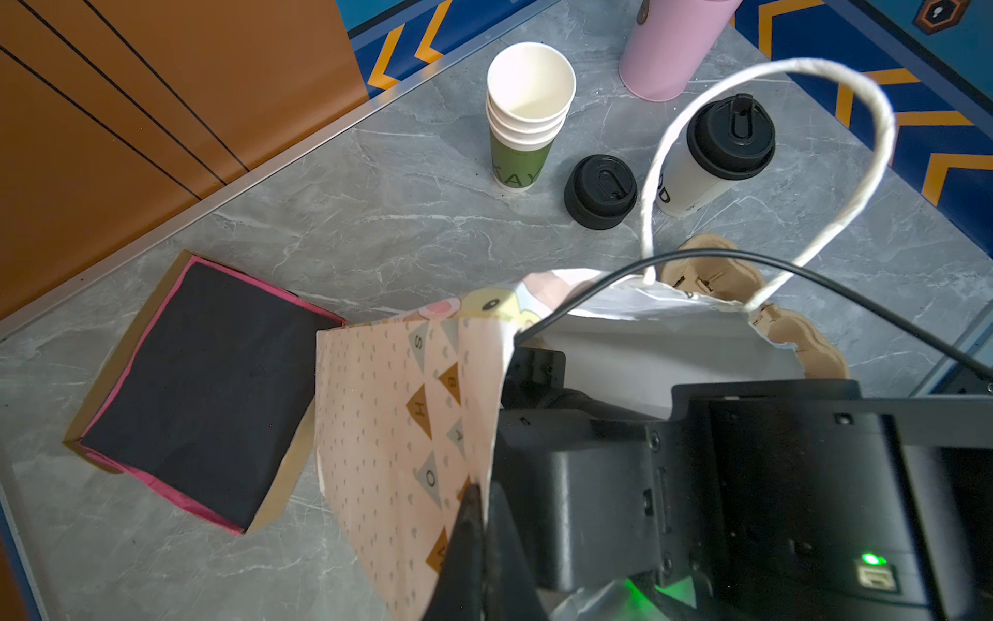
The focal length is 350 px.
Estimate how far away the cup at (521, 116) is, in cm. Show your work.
Actual size ≈ 7.8 cm
Edge pixels: (487, 115), (565, 118)
Size in the image = sqrt((565 - 487)^2 + (118 - 115)^2) = 78 px
Distance from the camera = focal length * actual size / size in the image = 350 * 7.8 / 78 = 35.0 cm
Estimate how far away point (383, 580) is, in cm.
14.0
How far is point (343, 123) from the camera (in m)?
0.498
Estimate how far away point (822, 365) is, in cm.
37.3
